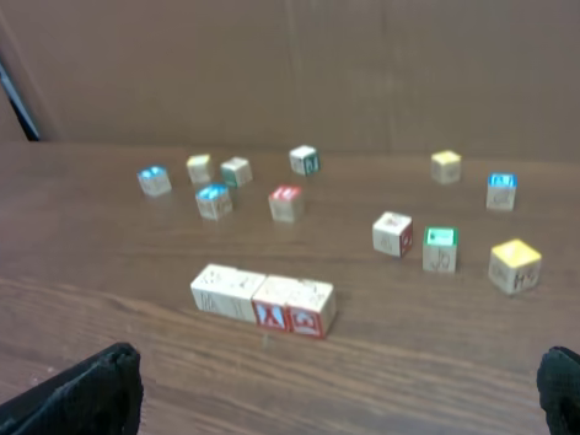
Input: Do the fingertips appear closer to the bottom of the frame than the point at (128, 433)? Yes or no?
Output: No.
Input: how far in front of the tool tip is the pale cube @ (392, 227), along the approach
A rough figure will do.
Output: Approx. 0.28 meters.
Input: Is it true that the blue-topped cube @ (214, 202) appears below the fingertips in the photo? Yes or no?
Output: No.
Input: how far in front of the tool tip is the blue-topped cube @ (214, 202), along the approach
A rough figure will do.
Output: Approx. 0.37 meters.
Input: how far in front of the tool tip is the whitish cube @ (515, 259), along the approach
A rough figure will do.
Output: Approx. 0.21 meters.
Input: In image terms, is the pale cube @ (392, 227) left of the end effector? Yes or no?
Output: No.
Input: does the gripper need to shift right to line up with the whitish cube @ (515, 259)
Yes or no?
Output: Yes.
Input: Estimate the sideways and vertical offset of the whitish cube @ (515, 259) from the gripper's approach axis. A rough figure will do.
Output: Aligning the claw with the whitish cube @ (515, 259) in the end effector's frame takes 0.14 meters to the right and 0.09 meters down.
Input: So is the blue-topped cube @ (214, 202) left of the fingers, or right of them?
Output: Looks like left.
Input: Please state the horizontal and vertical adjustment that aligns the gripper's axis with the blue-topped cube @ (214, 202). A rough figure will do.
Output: It's 0.17 meters to the left and 0.11 meters down in the gripper's frame.
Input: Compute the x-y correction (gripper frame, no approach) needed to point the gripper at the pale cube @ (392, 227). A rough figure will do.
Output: The in-plane displacement from the gripper axis to the pale cube @ (392, 227) amounts to 0.04 meters to the right and 0.10 meters down.
